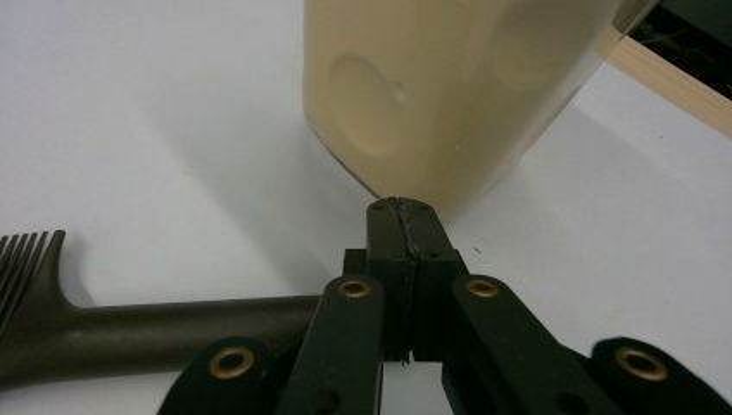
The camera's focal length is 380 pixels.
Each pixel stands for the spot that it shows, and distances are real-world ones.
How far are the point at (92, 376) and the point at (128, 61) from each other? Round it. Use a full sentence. The point at (92, 376) and the point at (128, 61) sit about 13 centimeters from each other.
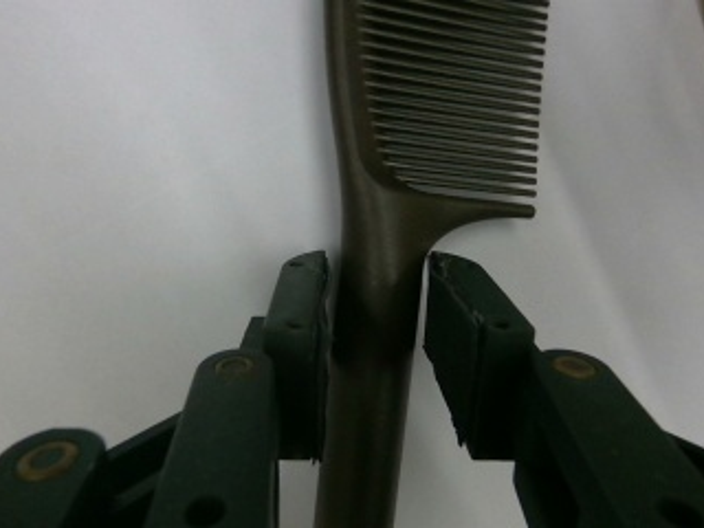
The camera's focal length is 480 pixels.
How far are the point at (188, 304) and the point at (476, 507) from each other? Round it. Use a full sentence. The point at (188, 304) and the point at (476, 507) sit about 9 centimeters from each other.
